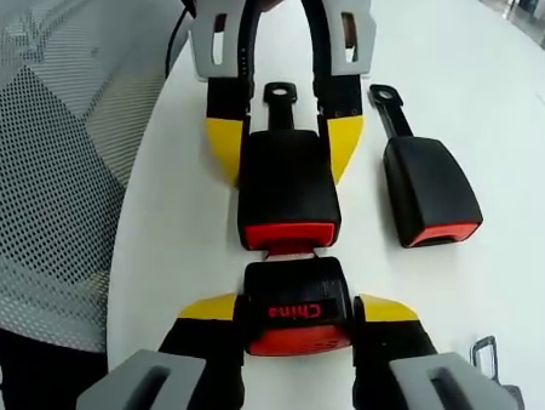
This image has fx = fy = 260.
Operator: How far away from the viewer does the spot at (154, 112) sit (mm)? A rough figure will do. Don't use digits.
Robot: two hundred eight millimetres
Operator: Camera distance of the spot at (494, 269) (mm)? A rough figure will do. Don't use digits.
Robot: one hundred twenty-seven millimetres
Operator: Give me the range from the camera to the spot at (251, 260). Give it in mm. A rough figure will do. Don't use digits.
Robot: one hundred forty millimetres
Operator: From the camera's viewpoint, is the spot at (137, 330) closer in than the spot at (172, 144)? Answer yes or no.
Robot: yes
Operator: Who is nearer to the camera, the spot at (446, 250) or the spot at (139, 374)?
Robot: the spot at (139, 374)
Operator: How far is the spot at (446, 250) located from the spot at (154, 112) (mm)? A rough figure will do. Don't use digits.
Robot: two hundred sixty millimetres
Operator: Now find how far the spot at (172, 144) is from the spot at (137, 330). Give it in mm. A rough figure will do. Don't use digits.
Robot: one hundred thirty-five millimetres
